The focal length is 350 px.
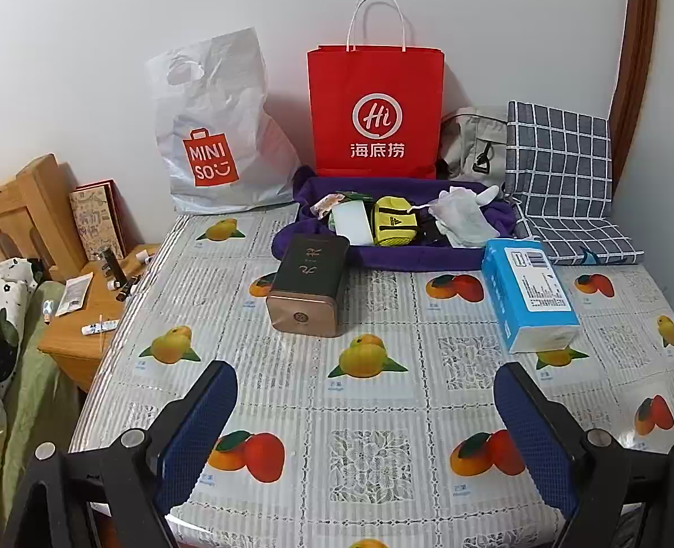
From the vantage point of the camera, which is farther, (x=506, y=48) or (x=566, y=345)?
(x=506, y=48)

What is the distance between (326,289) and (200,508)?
0.901 ft

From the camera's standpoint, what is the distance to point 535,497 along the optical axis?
0.827 feet

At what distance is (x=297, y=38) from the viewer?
22.14 inches

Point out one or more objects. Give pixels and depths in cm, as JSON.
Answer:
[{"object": "worktop", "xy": [371, 420], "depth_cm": 33.6}]

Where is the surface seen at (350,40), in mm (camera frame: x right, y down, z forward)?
(17, -447, 563)

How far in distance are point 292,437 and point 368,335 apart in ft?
0.509

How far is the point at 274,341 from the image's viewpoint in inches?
16.46

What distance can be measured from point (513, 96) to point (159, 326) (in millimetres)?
789

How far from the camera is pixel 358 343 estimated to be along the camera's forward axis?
0.411 metres

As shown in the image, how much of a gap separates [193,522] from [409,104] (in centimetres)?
65.2

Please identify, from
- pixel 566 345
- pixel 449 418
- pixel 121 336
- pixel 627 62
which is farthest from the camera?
pixel 627 62

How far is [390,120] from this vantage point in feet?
1.827

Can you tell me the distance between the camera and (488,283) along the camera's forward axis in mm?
453

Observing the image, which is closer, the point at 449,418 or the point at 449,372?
the point at 449,418

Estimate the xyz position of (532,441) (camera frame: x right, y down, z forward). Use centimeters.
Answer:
(5.3, 4.7, 7.7)

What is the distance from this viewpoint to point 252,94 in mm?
471

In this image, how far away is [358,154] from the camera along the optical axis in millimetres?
606
